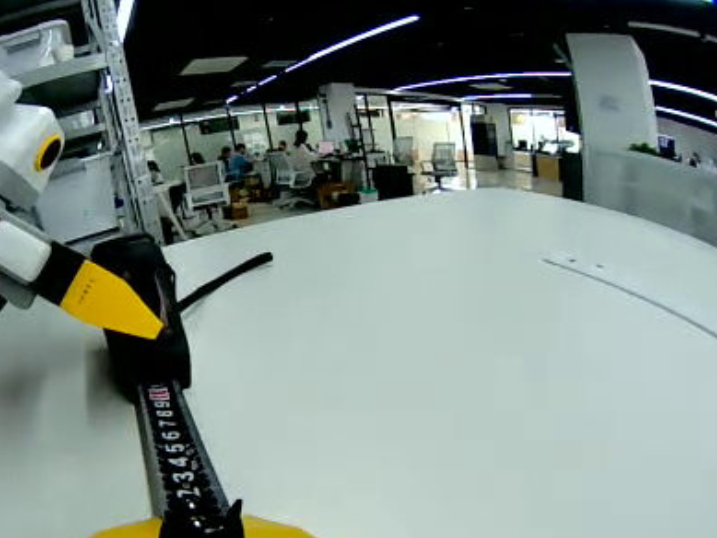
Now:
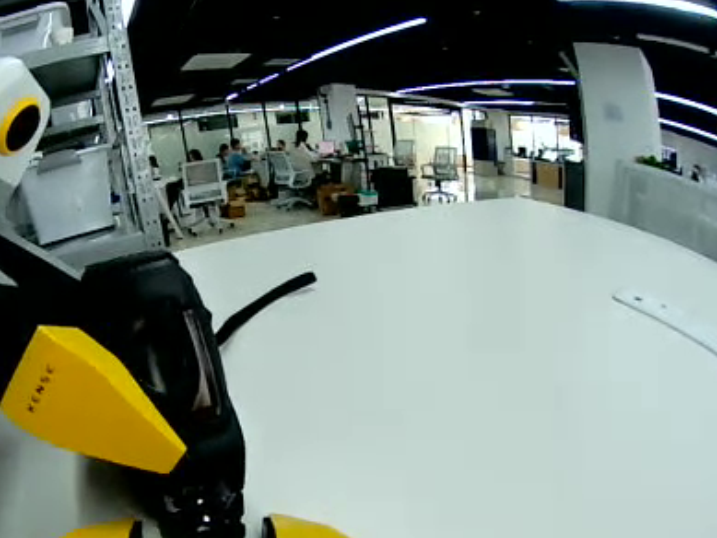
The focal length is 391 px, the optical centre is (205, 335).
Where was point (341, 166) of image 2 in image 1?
[341, 165]
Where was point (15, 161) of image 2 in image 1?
[43, 175]
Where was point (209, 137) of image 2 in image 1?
[210, 140]
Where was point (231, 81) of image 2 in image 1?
[230, 84]
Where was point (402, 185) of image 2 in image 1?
[402, 182]
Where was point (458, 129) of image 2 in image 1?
[457, 125]
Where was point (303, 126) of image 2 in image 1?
[303, 126]
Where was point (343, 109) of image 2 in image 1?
[342, 108]
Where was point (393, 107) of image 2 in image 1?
[392, 105]
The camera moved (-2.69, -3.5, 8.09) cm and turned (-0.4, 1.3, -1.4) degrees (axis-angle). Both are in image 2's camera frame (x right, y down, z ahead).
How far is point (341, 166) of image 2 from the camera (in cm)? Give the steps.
Match in image 1: (341, 165)
Lens distortion: too large to triangulate
Depth ≈ 448.3 cm
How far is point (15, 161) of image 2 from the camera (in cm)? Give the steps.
Match in image 1: (43, 175)
Lens distortion: too large to triangulate
Depth ≈ 14.8 cm
